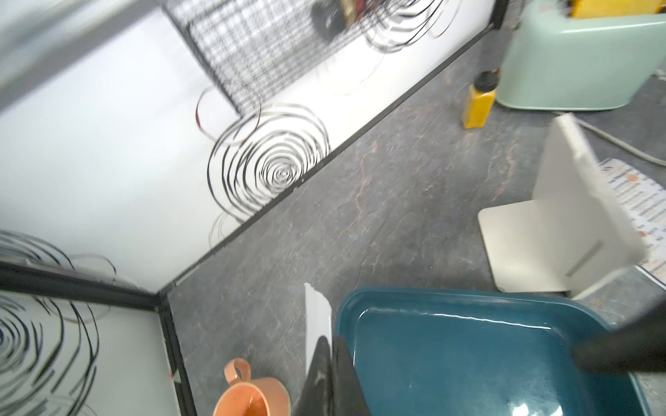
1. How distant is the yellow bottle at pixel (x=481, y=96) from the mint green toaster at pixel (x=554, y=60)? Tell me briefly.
Somewhere around 120 mm.
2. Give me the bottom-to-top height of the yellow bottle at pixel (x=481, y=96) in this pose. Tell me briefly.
It stands 108 mm high.
